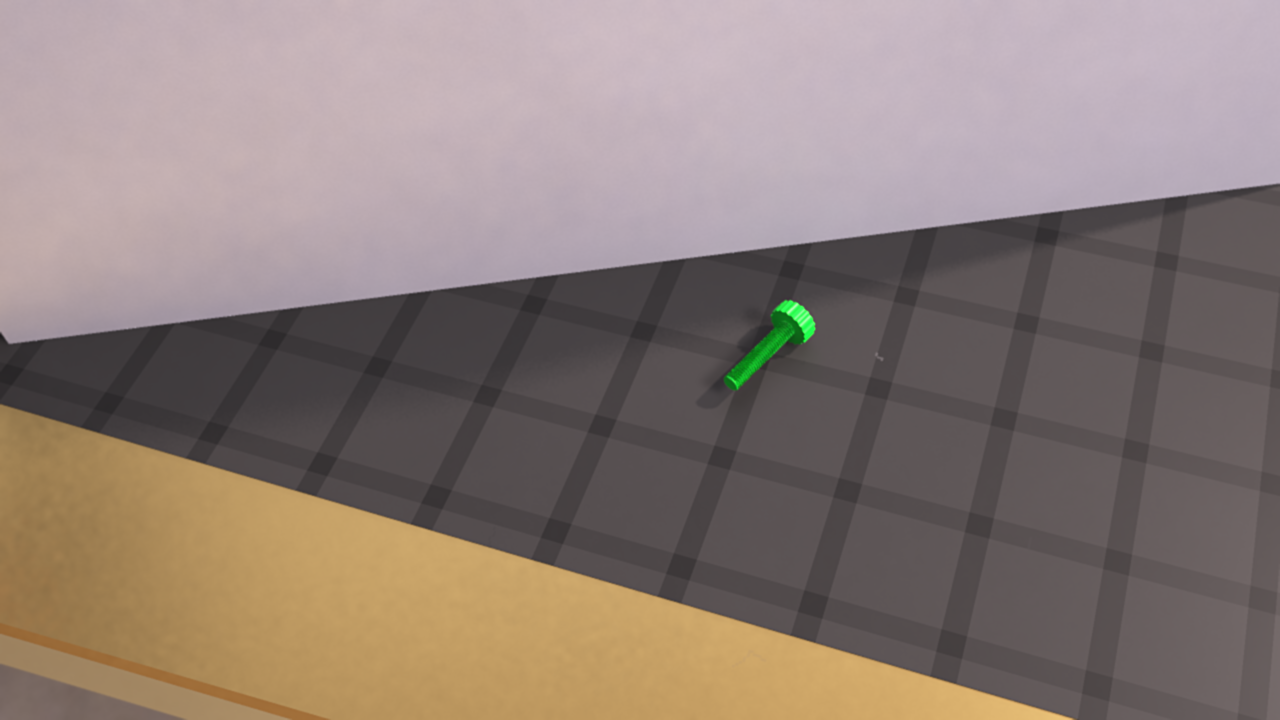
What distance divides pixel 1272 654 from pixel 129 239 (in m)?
0.304

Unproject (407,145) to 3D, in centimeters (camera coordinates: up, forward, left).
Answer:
(5.5, 34.6, 6.0)

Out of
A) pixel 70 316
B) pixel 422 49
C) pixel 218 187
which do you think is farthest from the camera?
pixel 70 316

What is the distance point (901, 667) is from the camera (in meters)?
0.314

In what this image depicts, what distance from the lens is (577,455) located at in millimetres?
355

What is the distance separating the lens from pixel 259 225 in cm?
36.3

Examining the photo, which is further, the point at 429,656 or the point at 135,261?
the point at 135,261

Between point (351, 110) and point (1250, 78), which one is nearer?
point (351, 110)

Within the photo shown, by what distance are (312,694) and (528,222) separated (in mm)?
137

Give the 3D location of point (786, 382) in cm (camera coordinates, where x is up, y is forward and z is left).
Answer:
(-0.6, 36.5, -4.0)

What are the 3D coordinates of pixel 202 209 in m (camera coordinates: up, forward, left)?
(0.040, 0.356, 0.115)

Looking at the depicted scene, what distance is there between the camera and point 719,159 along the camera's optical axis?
1.191 ft

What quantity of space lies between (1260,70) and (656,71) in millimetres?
163

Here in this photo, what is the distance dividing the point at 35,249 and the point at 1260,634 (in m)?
0.323

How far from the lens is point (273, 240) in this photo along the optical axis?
0.368 m

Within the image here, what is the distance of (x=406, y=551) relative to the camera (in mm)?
341

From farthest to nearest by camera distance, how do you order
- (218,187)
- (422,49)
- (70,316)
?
(70,316) → (218,187) → (422,49)

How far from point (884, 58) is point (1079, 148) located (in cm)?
7.2

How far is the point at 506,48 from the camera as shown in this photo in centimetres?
32.5

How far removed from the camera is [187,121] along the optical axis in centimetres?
33.2

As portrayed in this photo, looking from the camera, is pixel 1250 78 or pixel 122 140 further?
pixel 1250 78

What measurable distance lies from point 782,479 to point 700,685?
0.196ft

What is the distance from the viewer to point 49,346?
38.7cm
